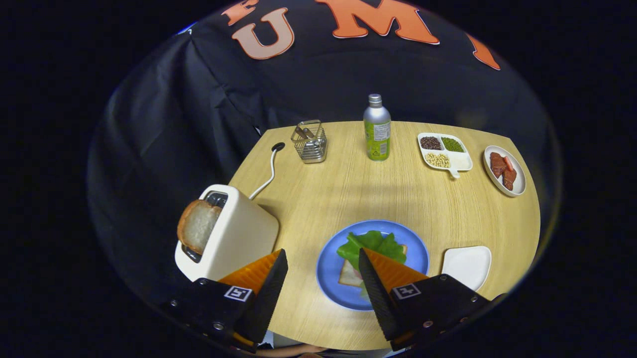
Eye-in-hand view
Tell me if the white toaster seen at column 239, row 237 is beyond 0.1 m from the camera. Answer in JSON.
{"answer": true}
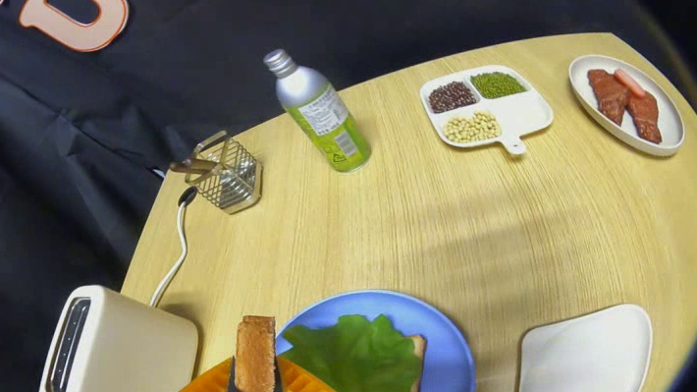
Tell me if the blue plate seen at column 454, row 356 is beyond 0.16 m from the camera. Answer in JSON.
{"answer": true}
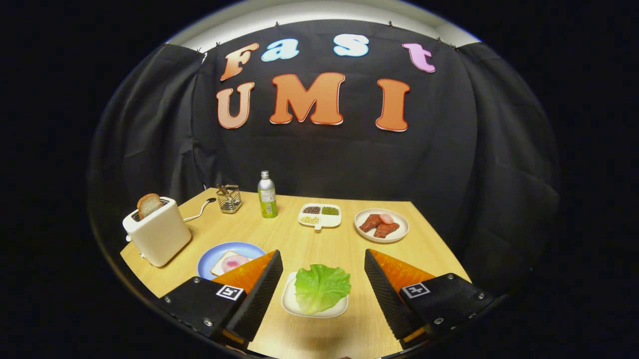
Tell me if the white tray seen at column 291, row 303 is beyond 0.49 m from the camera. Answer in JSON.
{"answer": false}
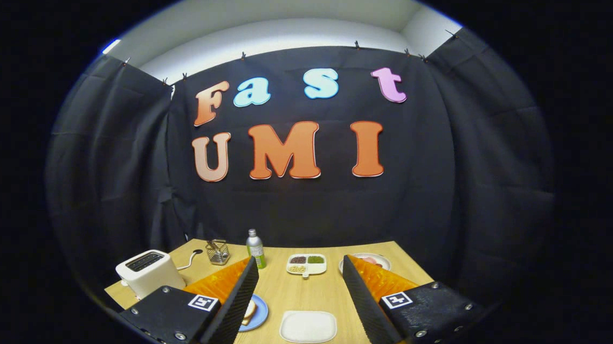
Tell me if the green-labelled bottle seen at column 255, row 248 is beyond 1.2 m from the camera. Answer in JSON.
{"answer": false}
